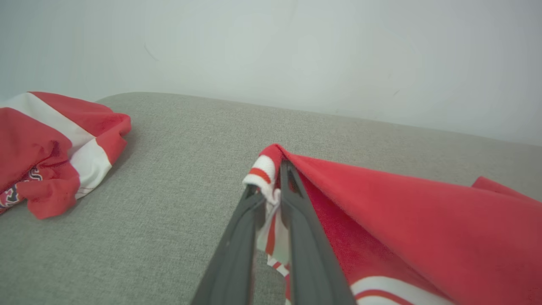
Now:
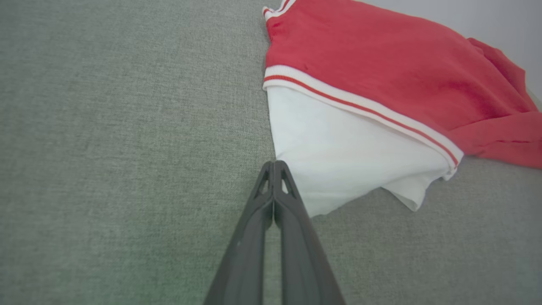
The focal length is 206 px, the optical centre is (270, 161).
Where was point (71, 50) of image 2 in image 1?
[198, 274]
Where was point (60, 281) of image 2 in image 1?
out of view
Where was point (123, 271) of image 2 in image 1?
out of view
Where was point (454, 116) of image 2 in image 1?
out of view
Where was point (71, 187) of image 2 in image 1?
out of view
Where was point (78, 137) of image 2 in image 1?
out of view
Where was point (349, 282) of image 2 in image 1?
out of view
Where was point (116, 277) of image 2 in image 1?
out of view
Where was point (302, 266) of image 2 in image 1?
on the gripper
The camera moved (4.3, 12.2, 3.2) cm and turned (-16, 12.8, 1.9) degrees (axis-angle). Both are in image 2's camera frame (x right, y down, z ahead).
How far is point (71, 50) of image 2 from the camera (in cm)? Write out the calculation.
In image 1: (198, 274)
Lens distortion: too large to triangulate
Estimated depth ~ 13.1 cm
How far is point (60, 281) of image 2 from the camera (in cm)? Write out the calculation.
In image 1: out of view, so can't triangulate
Estimated depth ~ 8.8 cm
